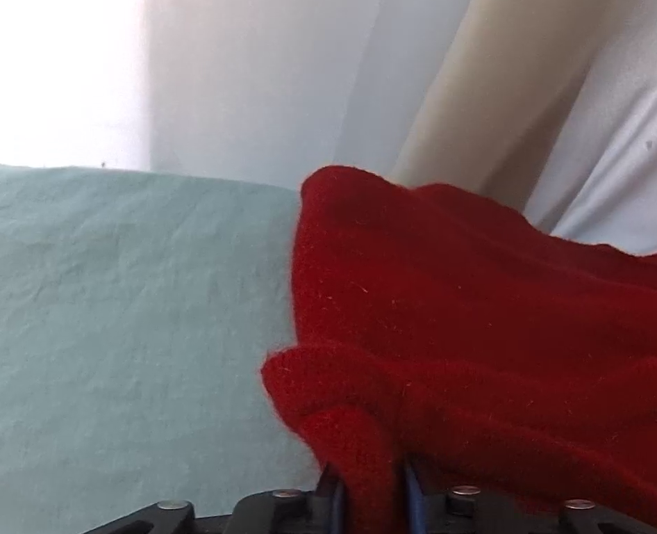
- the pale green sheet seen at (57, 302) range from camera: 23.2 cm
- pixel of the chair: Not visible
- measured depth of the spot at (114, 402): 20.0 cm
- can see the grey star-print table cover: NO
